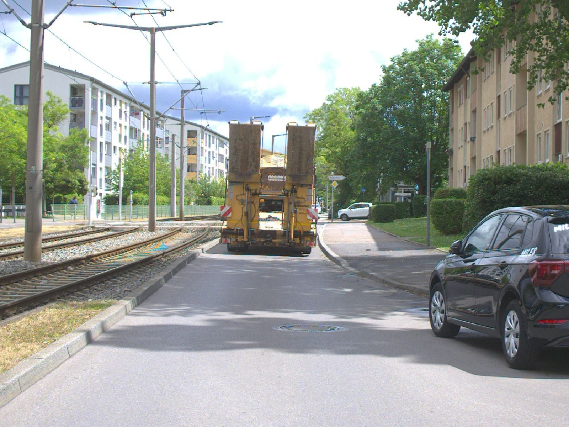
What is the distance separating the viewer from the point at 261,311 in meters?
16.3

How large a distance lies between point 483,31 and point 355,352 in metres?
10.3

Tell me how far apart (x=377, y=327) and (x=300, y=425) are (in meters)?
6.36

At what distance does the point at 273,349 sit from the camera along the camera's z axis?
12132 millimetres

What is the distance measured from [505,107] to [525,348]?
5248 cm

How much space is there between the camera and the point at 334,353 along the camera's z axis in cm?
1193

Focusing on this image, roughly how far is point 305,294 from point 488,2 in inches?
234

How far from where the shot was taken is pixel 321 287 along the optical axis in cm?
2105

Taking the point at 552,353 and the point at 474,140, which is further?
the point at 474,140

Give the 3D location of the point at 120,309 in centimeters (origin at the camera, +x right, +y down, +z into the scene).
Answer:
(-205, 118, 1520)

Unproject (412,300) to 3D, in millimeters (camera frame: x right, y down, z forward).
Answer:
(1990, 1336, 18949)

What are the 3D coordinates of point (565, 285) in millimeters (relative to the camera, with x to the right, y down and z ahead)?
(2359, 599, 10234)

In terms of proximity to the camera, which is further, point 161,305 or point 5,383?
point 161,305

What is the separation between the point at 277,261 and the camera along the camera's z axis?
29.5 m

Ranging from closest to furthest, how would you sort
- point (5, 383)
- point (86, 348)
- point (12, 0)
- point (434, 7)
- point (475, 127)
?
point (5, 383) < point (86, 348) < point (434, 7) < point (12, 0) < point (475, 127)

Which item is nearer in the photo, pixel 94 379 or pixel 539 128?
pixel 94 379

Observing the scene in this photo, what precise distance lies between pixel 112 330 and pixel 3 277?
10968mm

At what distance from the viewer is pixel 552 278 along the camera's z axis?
33.9ft

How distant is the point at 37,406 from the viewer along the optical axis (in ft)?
28.7

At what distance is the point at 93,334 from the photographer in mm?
12294

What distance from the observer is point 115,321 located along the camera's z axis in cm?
1362

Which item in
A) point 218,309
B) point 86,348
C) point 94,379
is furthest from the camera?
point 218,309

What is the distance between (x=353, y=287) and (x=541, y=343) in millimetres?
11180
